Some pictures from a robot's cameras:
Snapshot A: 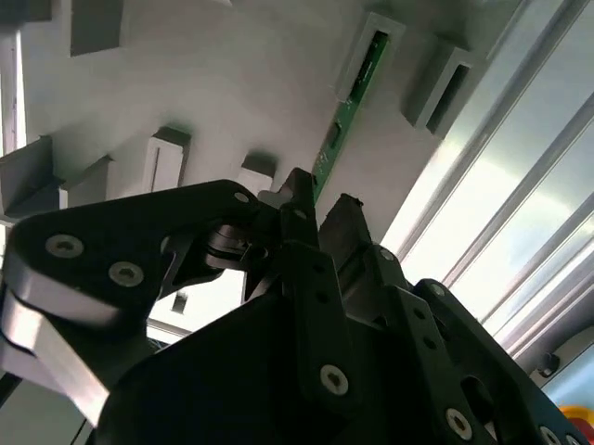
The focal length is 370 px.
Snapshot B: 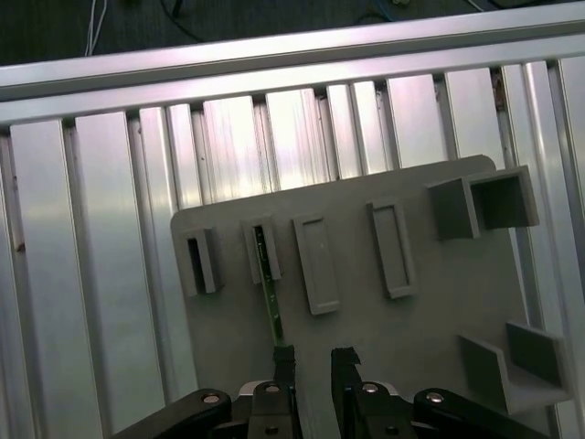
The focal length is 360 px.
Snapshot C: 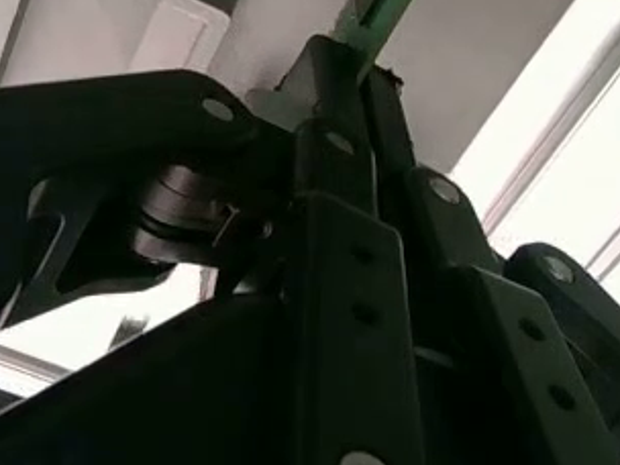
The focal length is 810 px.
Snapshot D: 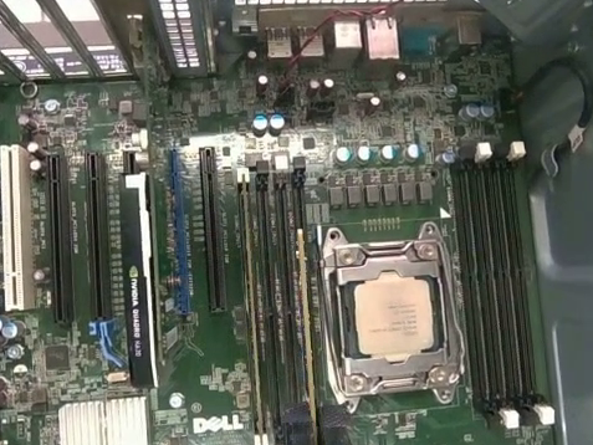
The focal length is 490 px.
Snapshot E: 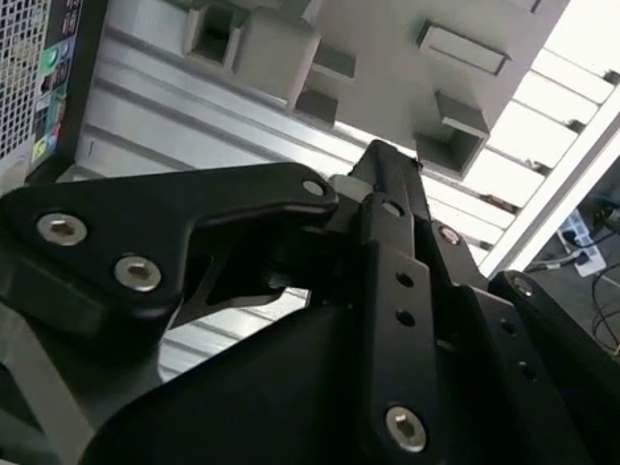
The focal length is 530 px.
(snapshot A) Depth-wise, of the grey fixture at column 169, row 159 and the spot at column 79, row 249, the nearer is the spot at column 79, row 249.
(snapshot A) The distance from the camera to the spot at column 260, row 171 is 19.0cm.
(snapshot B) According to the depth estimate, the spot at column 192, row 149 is 22.9cm from the camera.
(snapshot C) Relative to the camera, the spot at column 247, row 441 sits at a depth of 7.5cm.
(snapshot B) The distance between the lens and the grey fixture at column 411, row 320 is 22.2cm.
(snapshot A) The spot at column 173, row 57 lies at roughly 17.1cm from the camera.
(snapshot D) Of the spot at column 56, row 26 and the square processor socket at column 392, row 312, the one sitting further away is the square processor socket at column 392, row 312.
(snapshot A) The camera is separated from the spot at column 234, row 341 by 7.3cm.
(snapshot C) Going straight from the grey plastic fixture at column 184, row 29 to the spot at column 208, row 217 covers 8.7cm.
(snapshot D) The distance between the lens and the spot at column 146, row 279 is 19.9cm.
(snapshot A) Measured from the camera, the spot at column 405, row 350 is 8.2cm away.
